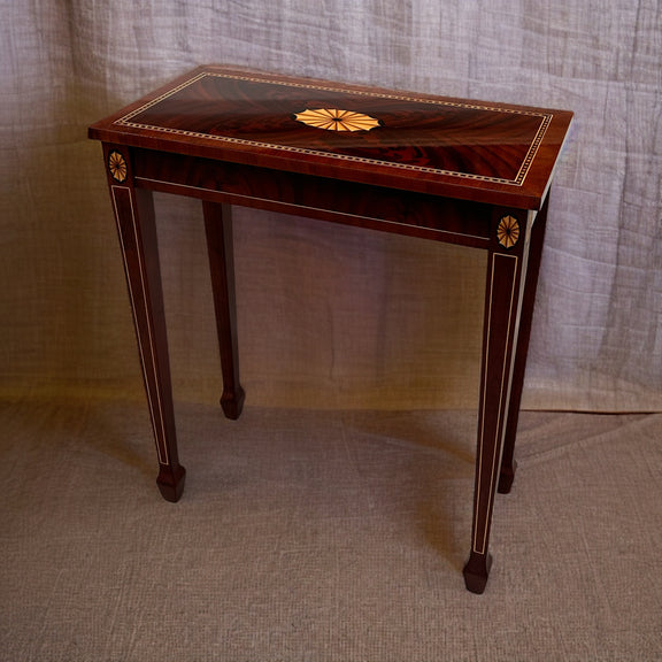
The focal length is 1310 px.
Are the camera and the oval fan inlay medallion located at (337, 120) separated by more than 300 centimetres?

no

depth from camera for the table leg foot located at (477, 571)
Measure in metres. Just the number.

1.993

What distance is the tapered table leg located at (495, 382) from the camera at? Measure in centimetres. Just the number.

180.3

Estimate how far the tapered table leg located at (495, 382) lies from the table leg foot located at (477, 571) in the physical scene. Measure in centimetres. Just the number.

35.2

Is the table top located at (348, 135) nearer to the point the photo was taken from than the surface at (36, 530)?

yes

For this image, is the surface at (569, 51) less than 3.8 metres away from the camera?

yes

